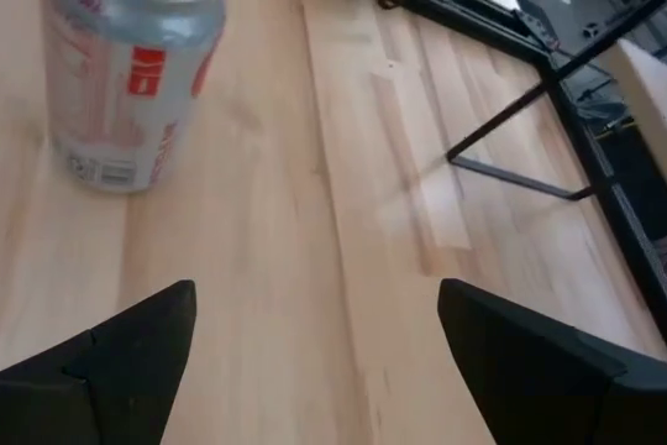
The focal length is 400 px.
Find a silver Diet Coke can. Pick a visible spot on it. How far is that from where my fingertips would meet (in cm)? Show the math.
Where the fingertips would meet: at (324, 293), depth ~ 10.9 cm
Silver Diet Coke can: at (130, 47), depth ~ 13.3 cm
Ahead = object depth - fingertip depth = 13.3 - 10.9 = 2.4 cm
Right of the fingertips ~ -6.2 cm
Down from the fingertips ~ -7.8 cm
Distance = sqrt(ahead**2 + right**2 + down**2) = sqrt(2.4**2 + (-6.2)**2 + (-7.8)**2) = 10.2 cm
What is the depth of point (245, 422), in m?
0.200
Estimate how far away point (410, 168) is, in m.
0.343
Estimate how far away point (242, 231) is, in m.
0.245
